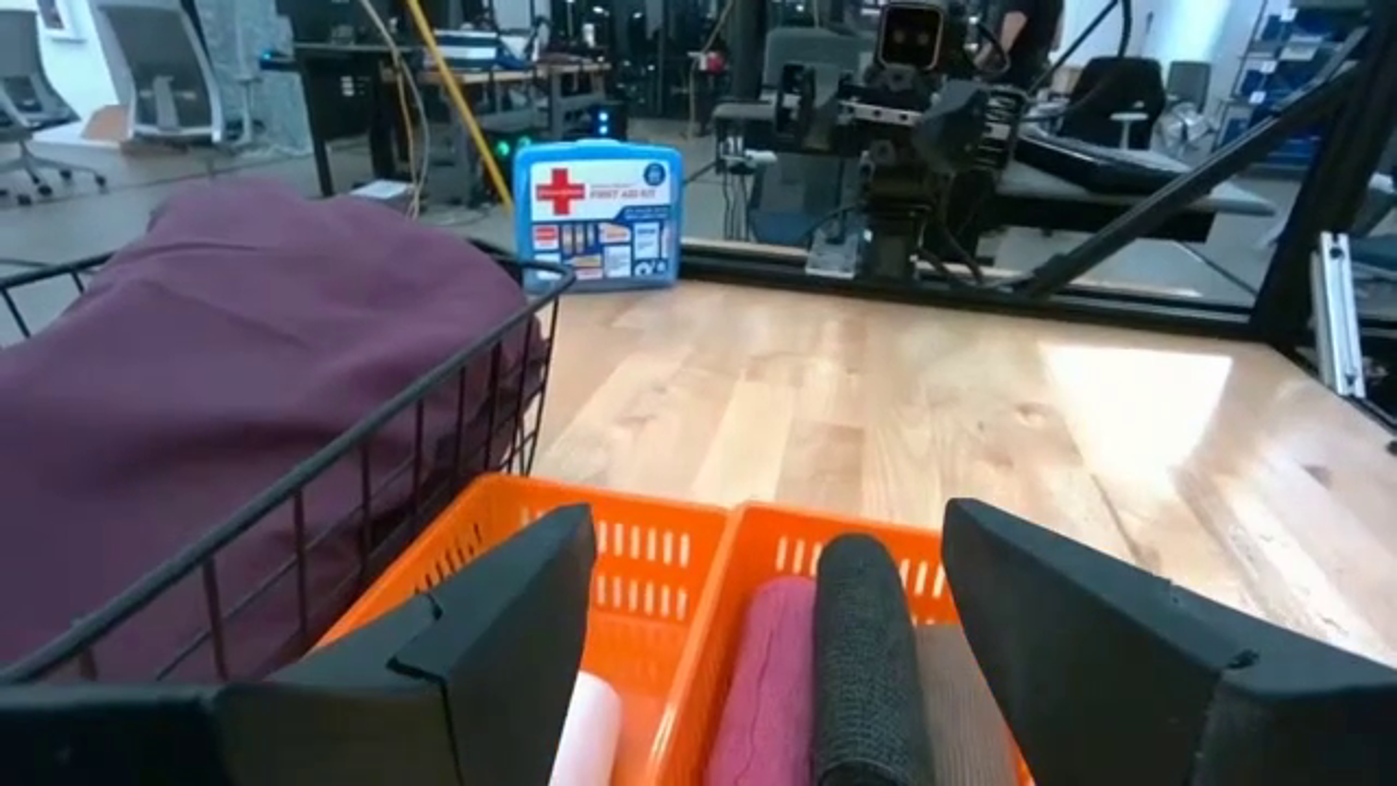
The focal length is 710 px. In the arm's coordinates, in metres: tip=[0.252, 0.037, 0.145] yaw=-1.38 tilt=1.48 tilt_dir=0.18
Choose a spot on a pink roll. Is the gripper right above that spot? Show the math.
Pink roll: pixel (751, 669)
Where the gripper would land: below the picture
Gap right in the picture ≈ 0.011 m
Gap up in the picture ≈ 0.085 m
Picture right, in the arm's axes = (cos(yaw), sin(yaw)) = (cos(-1.38), sin(-1.38)) = (0.190, -0.982)
Picture up, in the arm's axes = (-sin(yaw), cos(yaw)) = (0.982, 0.190)
Move = gap right · picture right + gap up · picture up = 0.011 · (0.190, -0.982) + 0.085 · (0.982, 0.190) = (0.086, 0.005) m
Goal = tip + move = (0.252, 0.037) + (0.086, 0.005) = (0.338, 0.042) m
Distance to move = √(0.086² + 0.005²) = 0.086 m
Lined up (within 0.02 m)? 0.086 ≥ 0.02, so no
